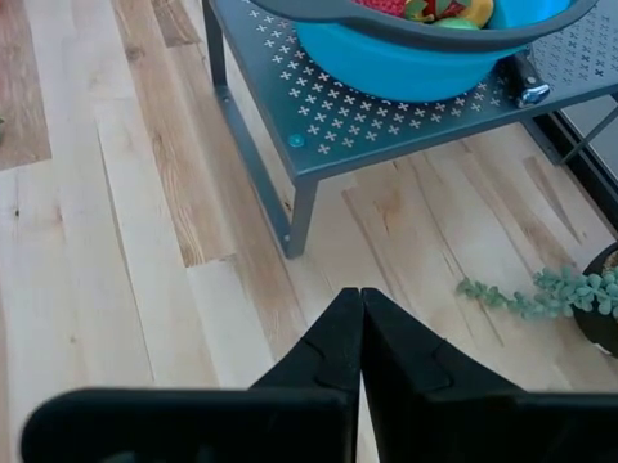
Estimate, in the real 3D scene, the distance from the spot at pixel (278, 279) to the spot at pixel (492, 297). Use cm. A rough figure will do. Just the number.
19
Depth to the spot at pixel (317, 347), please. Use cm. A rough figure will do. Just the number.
7
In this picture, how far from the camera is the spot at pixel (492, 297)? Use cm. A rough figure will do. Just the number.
36
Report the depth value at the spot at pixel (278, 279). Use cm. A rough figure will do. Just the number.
36
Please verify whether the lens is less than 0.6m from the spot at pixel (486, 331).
Yep
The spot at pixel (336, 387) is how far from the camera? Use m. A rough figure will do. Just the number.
0.06
